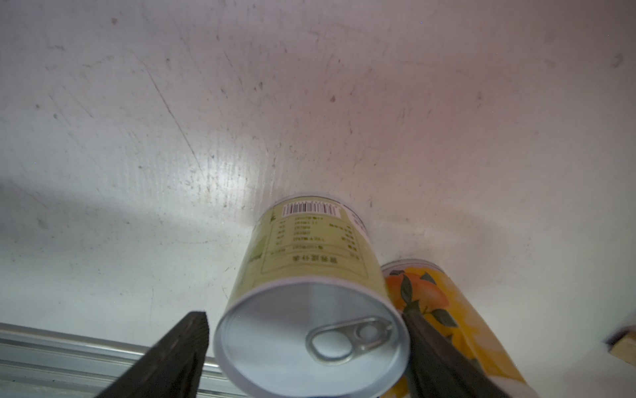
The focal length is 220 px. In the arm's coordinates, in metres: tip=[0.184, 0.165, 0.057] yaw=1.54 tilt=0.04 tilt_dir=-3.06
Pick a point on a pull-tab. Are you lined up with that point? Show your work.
Pull-tab: pixel (348, 340)
Where the gripper would land: (310, 325)
Error right in the picture ≈ 0.014 m
Error up in the picture ≈ 0.009 m (as if seen from straight overhead; perspective puts the point's pixel below the landing spot)
Picture right, in the arm's axes = (cos(yaw), sin(yaw)) = (cos(1.54), sin(1.54)) = (0.031, 1.000)
Picture up, in the arm's axes = (-sin(yaw), cos(yaw)) = (-1.000, 0.031)
Move = error right × picture right + error up × picture up = 0.014 × (0.031, 1.000) + 0.009 × (-1.000, 0.031) = (-0.009, 0.014) m
Target = tip + move = (0.184, 0.165) + (-0.009, 0.014) = (0.175, 0.179) m
Length of the move = √((-0.009)² + 0.014²) = 0.017 m
Lined up (within 0.02 m)? 0.017 < 0.02, so yes
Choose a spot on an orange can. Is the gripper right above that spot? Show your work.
Orange can: pixel (448, 310)
Where the gripper would land: (310, 325)
Error right in the picture ≈ 0.069 m
Error up in the picture ≈ -0.008 m (as if seen from straight overhead; perspective puts the point's pixel above the landing spot)
Picture right, in the arm's axes = (cos(yaw), sin(yaw)) = (cos(1.54), sin(1.54)) = (0.031, 1.000)
Picture up, in the arm's axes = (-sin(yaw), cos(yaw)) = (-1.000, 0.031)
Move = error right × picture right + error up × picture up = 0.069 × (0.031, 1.000) + (-0.008) × (-1.000, 0.031) = (0.010, 0.069) m
Target = tip + move = (0.184, 0.165) + (0.010, 0.069) = (0.194, 0.234) m
Length of the move = √(0.010² + 0.069²) = 0.070 m
Lined up (within 0.02 m)? 0.070 ≥ 0.02, so no
